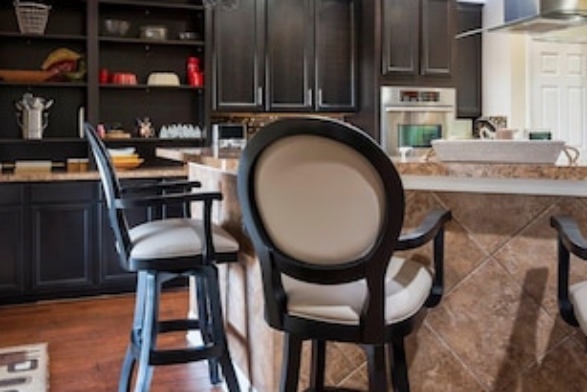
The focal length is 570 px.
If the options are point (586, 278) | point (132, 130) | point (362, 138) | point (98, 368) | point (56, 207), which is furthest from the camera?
point (132, 130)

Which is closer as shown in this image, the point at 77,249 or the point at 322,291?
the point at 322,291

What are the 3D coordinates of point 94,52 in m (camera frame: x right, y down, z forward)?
(-1.57, -1.14, 4.33)

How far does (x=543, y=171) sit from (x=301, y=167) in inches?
27.2

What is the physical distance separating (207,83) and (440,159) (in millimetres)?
3254

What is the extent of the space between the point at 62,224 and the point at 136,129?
1165 mm

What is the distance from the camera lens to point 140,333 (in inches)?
96.7

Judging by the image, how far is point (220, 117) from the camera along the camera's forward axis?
200 inches

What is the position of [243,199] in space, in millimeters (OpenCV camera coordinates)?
(-135, 5, 1521)

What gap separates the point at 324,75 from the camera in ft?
17.3

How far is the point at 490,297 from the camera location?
5.96 feet

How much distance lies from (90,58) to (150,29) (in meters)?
0.56

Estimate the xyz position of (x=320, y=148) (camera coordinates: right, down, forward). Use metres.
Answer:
(0.06, -0.12, 1.42)

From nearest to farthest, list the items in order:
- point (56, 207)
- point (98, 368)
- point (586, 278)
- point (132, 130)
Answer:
point (586, 278) < point (98, 368) < point (56, 207) < point (132, 130)

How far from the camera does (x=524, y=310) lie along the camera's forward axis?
1777 mm

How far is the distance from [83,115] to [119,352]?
217cm

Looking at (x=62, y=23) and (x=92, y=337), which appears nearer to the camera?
(x=92, y=337)

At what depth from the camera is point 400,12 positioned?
17.1 feet

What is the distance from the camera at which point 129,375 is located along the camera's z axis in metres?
2.58

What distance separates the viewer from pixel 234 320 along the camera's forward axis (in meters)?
2.64

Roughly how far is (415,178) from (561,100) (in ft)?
14.7

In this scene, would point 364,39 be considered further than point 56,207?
Yes

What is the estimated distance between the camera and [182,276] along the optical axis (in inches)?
97.0
